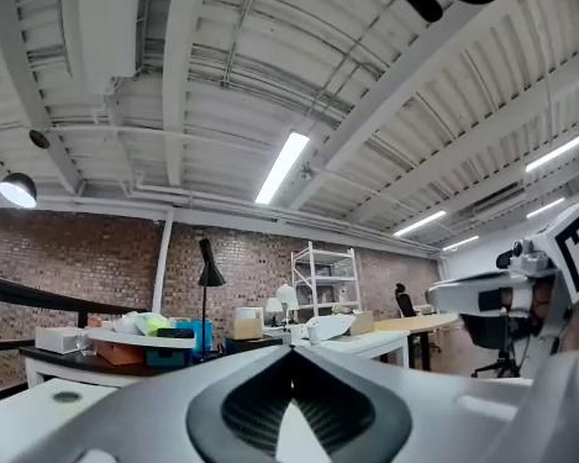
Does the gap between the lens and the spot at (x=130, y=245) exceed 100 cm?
yes
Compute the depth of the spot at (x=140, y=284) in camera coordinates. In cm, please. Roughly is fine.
221 cm
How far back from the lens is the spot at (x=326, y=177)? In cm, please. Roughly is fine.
261 cm
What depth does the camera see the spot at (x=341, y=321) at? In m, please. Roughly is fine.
1.02 m
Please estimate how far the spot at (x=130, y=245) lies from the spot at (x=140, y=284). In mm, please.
654 mm
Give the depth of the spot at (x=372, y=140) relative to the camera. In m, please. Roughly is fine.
2.39 m
